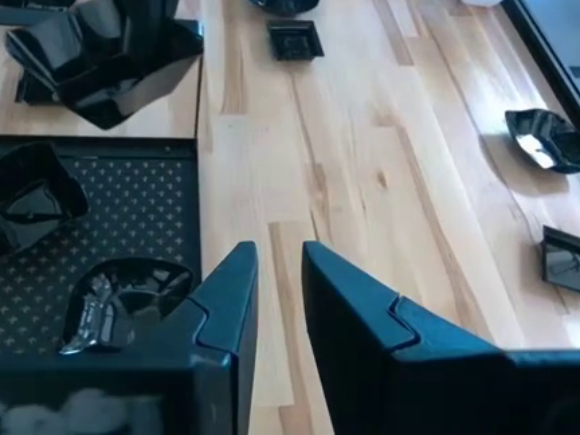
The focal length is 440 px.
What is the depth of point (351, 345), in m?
0.07
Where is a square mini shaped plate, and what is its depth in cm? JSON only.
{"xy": [573, 255], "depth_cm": 43.6}
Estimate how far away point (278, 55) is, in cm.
51.5
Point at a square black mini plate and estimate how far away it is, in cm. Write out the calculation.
Position in the image: (296, 43)
Endpoints: (271, 40), (318, 40)
Apparent span = 318 - 271 = 47 px
True span ≈ 5.7 cm
Depth = focal length × true span / apparent span = 440 × 5.7 / 47 = 53.4 cm
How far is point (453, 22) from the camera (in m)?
0.61
